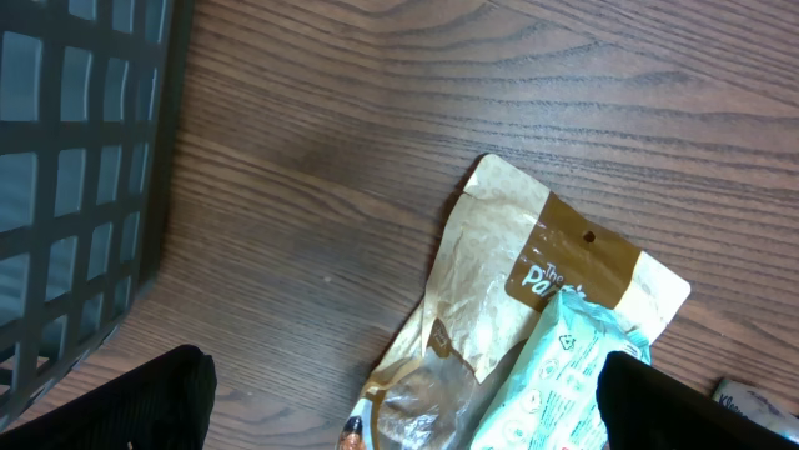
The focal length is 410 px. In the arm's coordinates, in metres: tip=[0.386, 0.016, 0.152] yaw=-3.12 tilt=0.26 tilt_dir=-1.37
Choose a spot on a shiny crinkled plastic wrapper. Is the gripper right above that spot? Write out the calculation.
Shiny crinkled plastic wrapper: at (563, 374)
Spot straight below the gripper: (410, 231)
Error right in the image ≈ 0.083 m
Error up in the image ≈ -0.065 m
Image right, in the arm's axes = (cos(yaw), sin(yaw)) = (cos(-3.12), sin(-3.12)) = (-1.000, -0.022)
Image up, in the arm's axes = (-sin(yaw), cos(yaw)) = (0.022, -1.000)
Move = error right * image right + error up * image up = 0.083 * (-1.000, -0.022) + (-0.065) * (0.022, -1.000) = (-0.084, 0.063) m
Target = tip + move = (0.386, 0.016) + (-0.084, 0.063) = (0.302, 0.079) m
Distance to move = sqrt((-0.084)^2 + 0.063^2) = 0.105 m
Lined up (within 0.02 m)? 0.105 >= 0.02, so no
